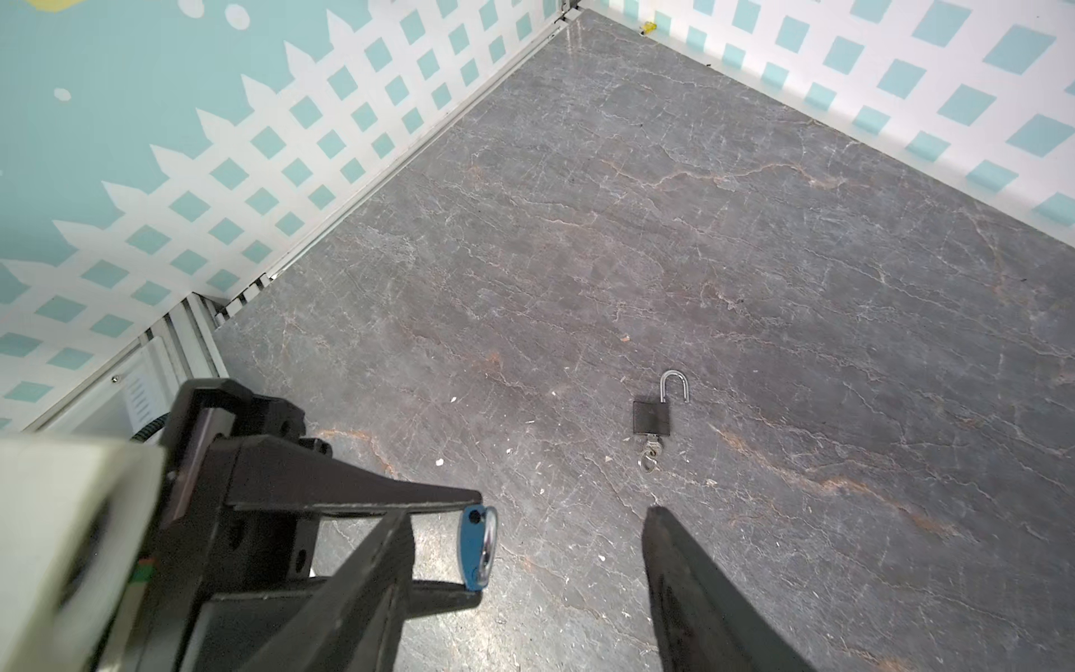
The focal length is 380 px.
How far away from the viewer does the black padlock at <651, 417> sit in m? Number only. 0.345
